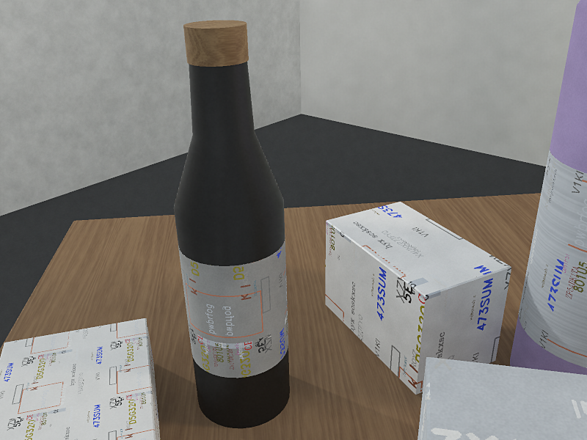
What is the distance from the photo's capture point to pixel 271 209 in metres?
0.295

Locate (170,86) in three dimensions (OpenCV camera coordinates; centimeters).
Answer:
(-62.0, -67.5, 285.3)

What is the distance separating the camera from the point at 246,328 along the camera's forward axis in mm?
313

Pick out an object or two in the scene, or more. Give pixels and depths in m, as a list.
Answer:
- bottle [231, 239]: 0.287 m

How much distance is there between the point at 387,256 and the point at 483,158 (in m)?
2.678

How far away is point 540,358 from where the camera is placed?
34.9cm

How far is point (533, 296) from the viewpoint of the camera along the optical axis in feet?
1.138

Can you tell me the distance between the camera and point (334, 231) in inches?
16.42

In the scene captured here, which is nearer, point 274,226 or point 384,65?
point 274,226

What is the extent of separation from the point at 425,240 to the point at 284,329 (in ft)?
0.408

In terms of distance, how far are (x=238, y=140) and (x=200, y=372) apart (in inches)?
5.71

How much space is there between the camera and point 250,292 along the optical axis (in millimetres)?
303

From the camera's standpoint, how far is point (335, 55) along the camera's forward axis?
3351 mm

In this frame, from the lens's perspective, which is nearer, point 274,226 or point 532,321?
point 274,226

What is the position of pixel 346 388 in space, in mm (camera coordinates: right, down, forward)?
(35, 111, 374)

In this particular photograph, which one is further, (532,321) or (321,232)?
(321,232)

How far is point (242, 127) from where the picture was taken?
0.919ft

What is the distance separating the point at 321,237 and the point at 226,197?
0.949 ft
